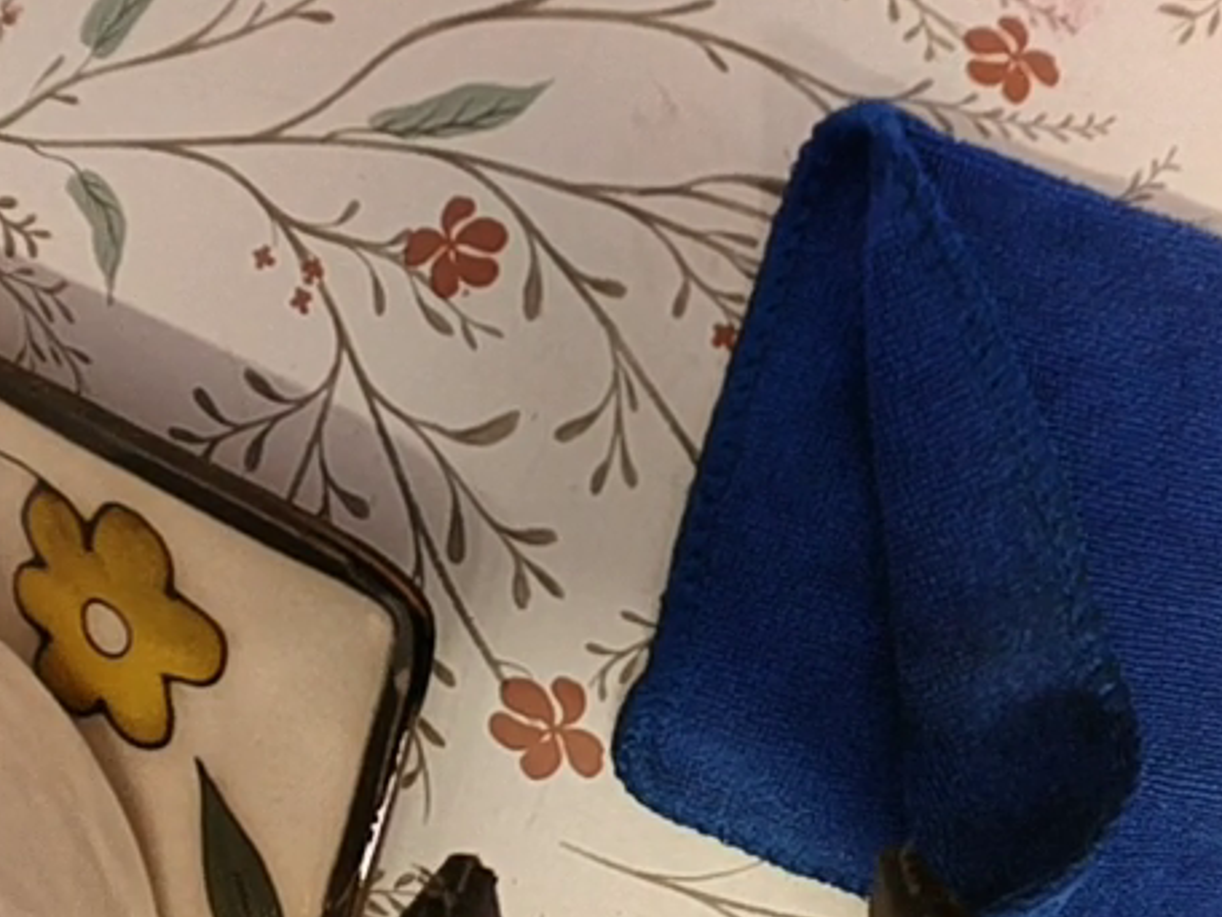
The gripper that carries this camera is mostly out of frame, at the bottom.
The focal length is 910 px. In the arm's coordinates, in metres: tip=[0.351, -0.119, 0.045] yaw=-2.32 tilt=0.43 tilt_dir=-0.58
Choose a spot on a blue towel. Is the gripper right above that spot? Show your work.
Blue towel: at (1110, 561)
Going straight down, the gripper lands at: (705, 773)
Offset right in the picture ≈ 0.061 m
Offset up in the picture ≈ 0.032 m
Picture right, in the arm's axes = (cos(yaw), sin(yaw)) = (cos(-2.32), sin(-2.32)) = (-0.681, -0.732)
Picture up, in the arm's axes = (-sin(yaw), cos(yaw)) = (0.732, -0.681)
Move = offset right * picture right + offset up * picture up = 0.061 * (-0.681, -0.732) + 0.032 * (0.732, -0.681) = (-0.018, -0.066) m
New position = tip + move = (0.351, -0.119) + (-0.018, -0.066) = (0.333, -0.185) m
Length of the move = sqrt((-0.018)^2 + (-0.066)^2) = 0.068 m
Lined up (within 0.02 m)? 0.068 >= 0.02, so no
